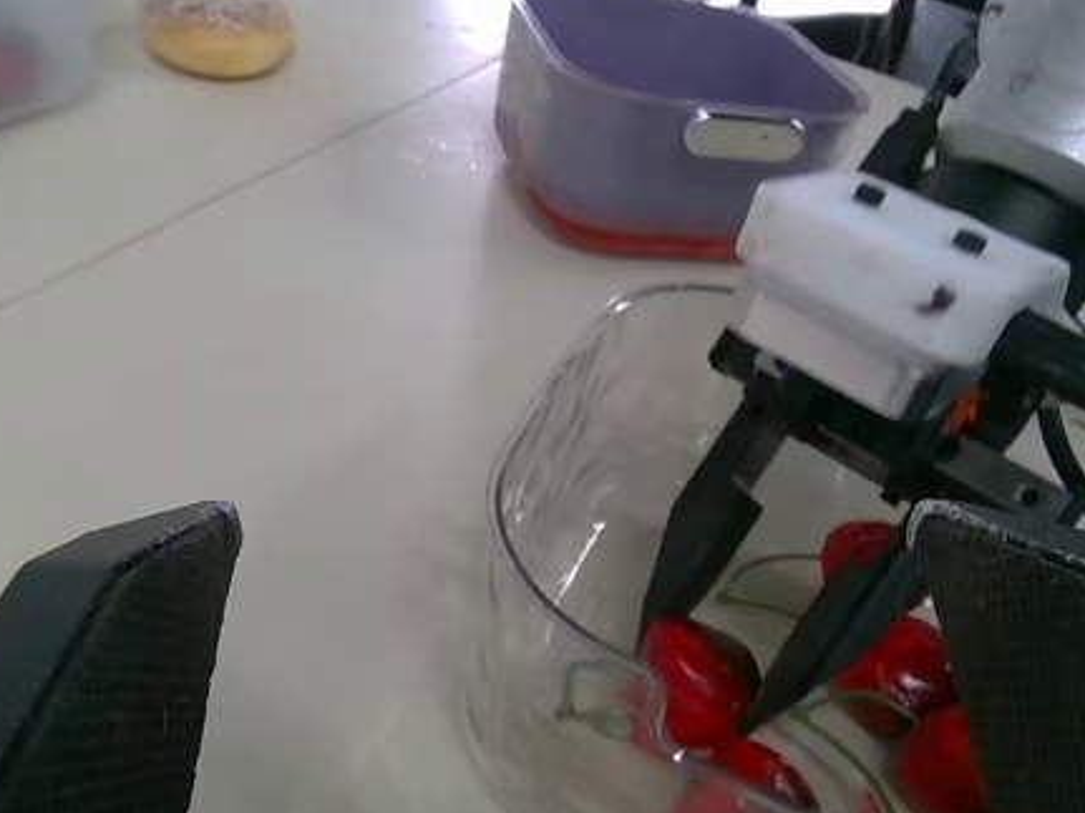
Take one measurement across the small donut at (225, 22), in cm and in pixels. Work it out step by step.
True size ≈ 7.5 cm
Edge pixels: (144, 22), (290, 22)
Apparent size = 290 − 144 = 146 px
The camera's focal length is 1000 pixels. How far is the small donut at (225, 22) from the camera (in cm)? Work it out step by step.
Distance from the camera = focal length × true size / apparent size = 1000 × 7.5 / 146 = 51.4 cm
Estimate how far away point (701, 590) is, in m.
0.248
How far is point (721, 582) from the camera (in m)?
0.285
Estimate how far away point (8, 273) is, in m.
0.355
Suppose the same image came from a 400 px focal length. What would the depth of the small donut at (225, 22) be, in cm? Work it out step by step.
Distance from the camera = focal length × true size / apparent size = 400 × 7.5 / 146 = 20.5 cm
